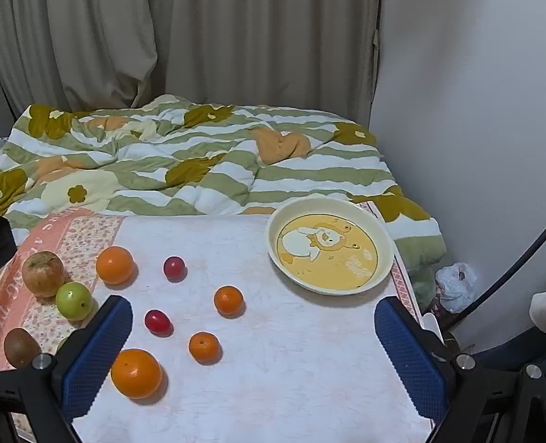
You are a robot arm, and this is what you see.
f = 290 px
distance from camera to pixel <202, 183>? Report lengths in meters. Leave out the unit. 0.784
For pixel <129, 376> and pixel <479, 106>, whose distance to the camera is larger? pixel <479, 106>
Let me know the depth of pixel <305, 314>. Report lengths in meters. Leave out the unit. 0.370
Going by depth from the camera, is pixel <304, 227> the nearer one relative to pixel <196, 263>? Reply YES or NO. NO.
